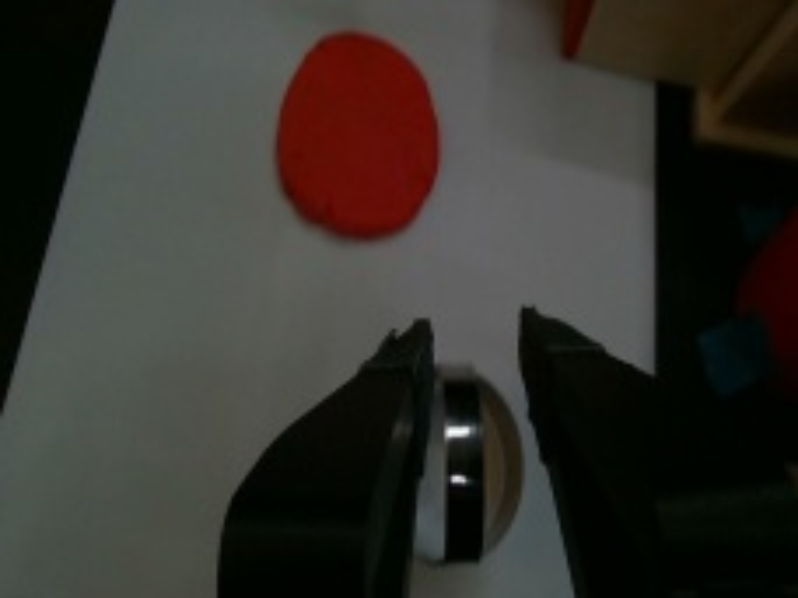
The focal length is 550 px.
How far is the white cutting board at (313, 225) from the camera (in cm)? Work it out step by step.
True size ≈ 25.6 cm
Opposite edges: (64, 188), (652, 276)
Size in pixels = √((652 - 64)² + (276 - 188)²) = 595 px
Depth = focal length × true size / size in pixels = 550 × 25.6 / 595 = 23.7 cm
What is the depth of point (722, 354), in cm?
23.5
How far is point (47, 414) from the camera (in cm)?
20.9
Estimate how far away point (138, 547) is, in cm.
20.2
